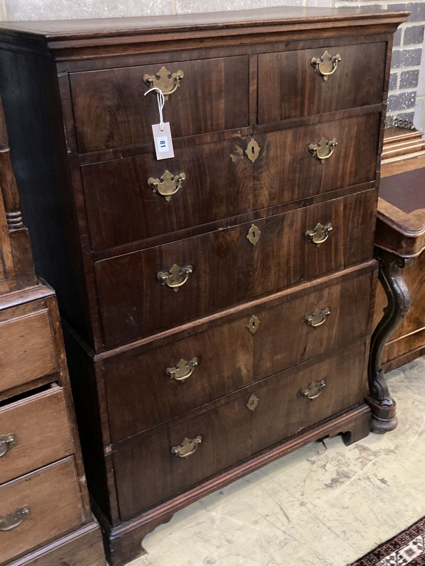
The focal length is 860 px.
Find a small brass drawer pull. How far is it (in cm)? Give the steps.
Pixel: (164, 81)
Edges: (143, 81), (179, 81)
Size in the image = 179 - 143 = 36 px
True size ≈ 8.8 cm
Depth = focal length * true size / size in the image = 860 * 8.8 / 36 = 210.2 cm
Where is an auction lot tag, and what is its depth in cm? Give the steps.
Pixel: (162, 141)
Edges: (160, 124), (165, 158)
Size in the image = sqrt((165 - 160)^2 + (158 - 124)^2) = 34 px
True size ≈ 8.7 cm
Depth = focal length * true size / size in the image = 860 * 8.7 / 34 = 220.1 cm
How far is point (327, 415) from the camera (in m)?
2.91
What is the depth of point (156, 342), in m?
2.34
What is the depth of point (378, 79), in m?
2.47
